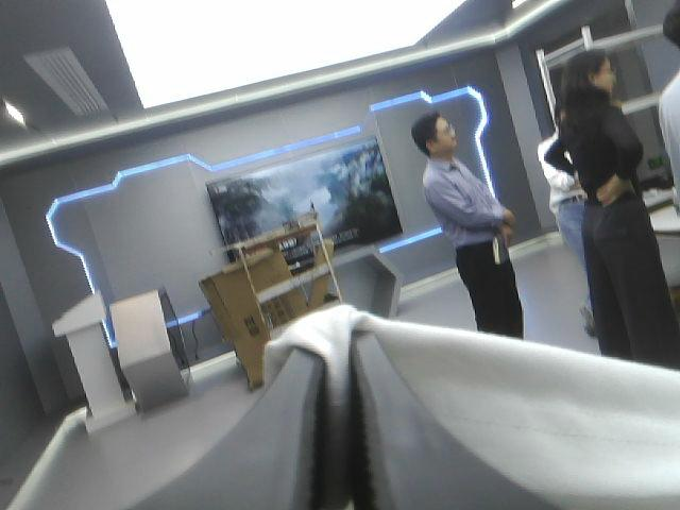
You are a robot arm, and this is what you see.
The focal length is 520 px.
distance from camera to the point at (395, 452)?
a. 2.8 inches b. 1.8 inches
a.
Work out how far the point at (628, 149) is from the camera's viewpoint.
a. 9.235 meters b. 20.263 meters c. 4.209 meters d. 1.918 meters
d.
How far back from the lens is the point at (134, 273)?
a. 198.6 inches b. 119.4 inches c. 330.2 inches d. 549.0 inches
a.
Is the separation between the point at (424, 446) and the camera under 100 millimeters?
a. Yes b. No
a.
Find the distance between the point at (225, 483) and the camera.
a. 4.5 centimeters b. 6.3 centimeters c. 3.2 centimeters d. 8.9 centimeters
b.
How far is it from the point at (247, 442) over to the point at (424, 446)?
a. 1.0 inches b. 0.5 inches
a.
